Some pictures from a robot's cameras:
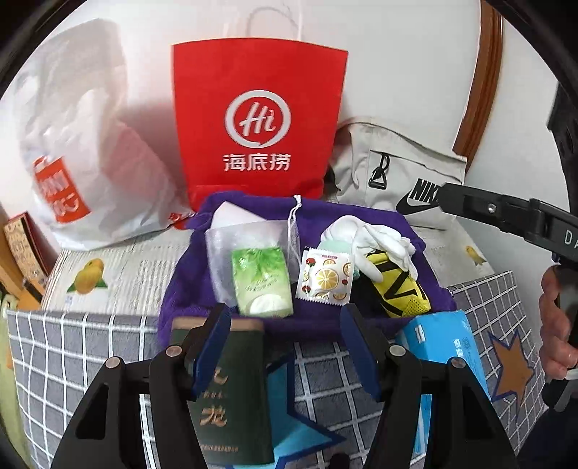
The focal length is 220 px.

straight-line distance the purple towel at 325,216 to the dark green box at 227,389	28.7 cm
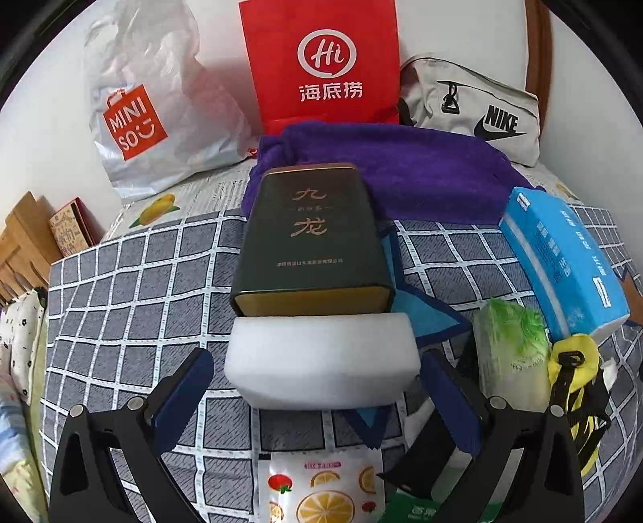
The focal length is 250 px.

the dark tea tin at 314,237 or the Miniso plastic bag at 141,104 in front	the dark tea tin
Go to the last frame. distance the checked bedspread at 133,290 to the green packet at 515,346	29.8 cm
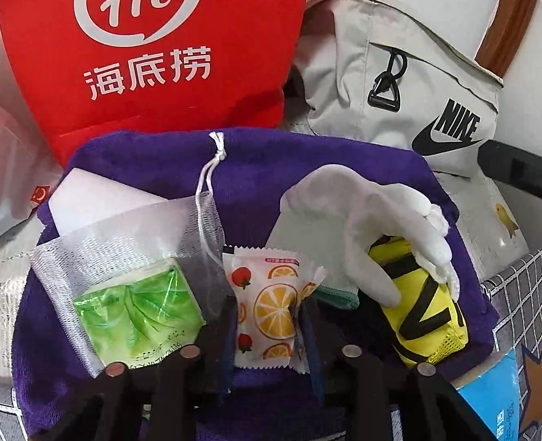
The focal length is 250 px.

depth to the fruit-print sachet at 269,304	10.8 cm
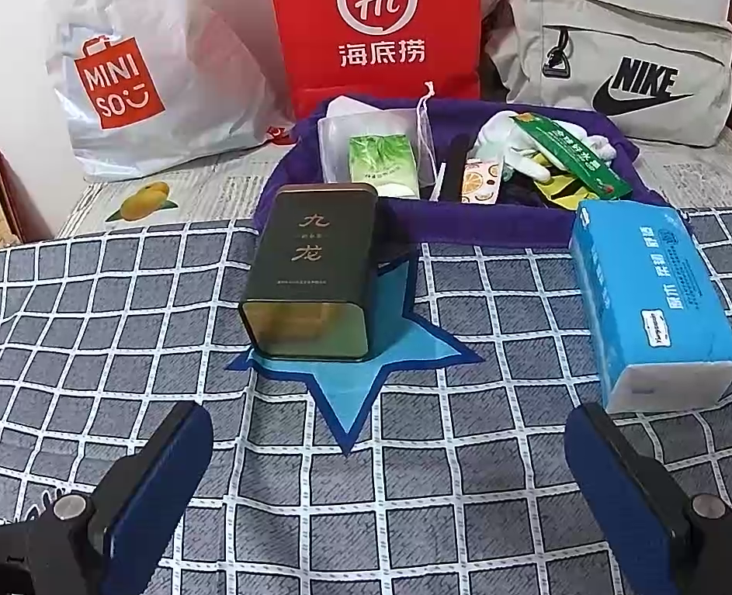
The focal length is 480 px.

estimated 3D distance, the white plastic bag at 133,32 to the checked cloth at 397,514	45.6 cm
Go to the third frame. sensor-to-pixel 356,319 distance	15.0 cm
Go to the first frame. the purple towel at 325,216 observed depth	35.0 cm
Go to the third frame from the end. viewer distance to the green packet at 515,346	9.8 cm
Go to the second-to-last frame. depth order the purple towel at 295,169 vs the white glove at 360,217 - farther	the purple towel
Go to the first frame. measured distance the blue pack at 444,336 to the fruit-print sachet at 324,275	15.9 cm
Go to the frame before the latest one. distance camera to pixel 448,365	12.0 cm
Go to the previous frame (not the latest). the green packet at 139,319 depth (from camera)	9.3 cm
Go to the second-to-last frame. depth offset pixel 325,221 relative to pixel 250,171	-4.7 cm
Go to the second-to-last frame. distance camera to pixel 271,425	9.5 cm
